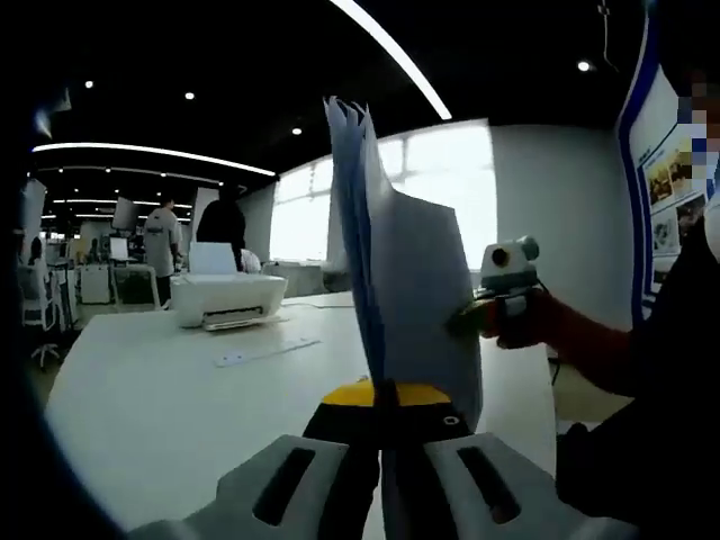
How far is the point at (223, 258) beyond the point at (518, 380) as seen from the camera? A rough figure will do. About 51 cm.
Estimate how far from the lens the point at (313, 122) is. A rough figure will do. 285 cm or so.
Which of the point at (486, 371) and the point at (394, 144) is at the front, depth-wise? It looks like the point at (486, 371) is nearer.
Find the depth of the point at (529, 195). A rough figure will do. It's roughly 205 cm from the lens.
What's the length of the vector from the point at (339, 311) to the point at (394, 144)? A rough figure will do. Just about 271 cm.
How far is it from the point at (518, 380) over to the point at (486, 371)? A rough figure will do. I'd say 8 cm.
